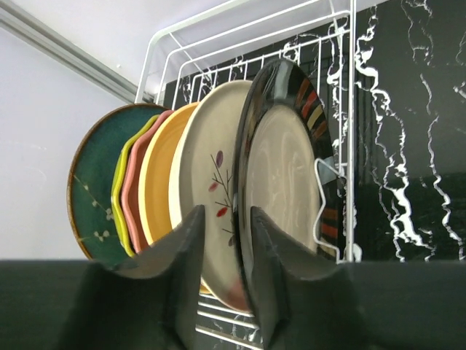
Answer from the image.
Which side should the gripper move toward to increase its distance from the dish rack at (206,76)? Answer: Right
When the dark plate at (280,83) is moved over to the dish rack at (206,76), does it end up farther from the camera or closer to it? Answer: Farther
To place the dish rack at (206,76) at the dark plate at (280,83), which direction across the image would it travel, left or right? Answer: Right
